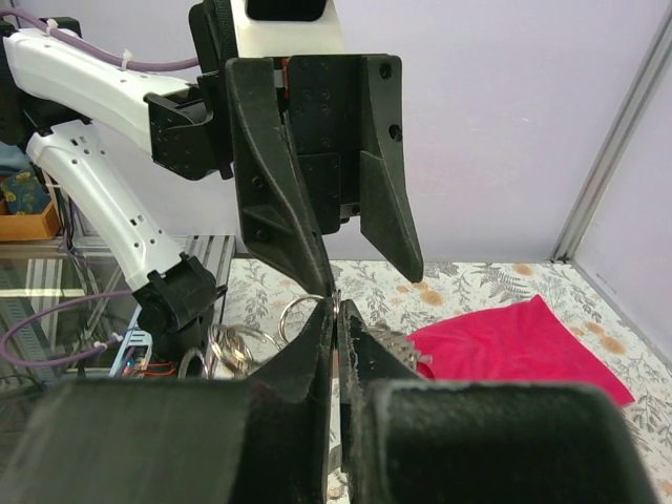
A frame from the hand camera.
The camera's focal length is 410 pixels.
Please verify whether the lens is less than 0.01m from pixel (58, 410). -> No.
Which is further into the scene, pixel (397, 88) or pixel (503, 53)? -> Pixel (503, 53).
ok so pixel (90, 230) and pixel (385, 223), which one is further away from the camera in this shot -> Pixel (90, 230).
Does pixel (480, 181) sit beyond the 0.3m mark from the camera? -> Yes.
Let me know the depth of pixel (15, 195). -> Approximately 0.762m.
